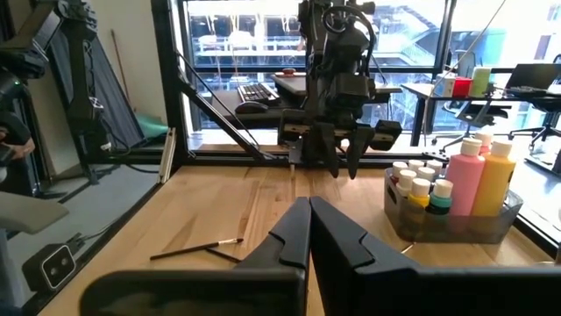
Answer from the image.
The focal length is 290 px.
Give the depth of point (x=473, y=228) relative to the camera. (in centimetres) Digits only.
46.3
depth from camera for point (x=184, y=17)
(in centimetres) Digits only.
338.7
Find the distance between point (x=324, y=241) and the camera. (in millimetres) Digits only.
80
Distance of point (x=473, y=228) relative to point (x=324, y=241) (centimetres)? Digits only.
49.4
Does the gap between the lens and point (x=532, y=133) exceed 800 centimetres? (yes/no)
no
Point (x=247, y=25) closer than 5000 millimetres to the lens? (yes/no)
yes
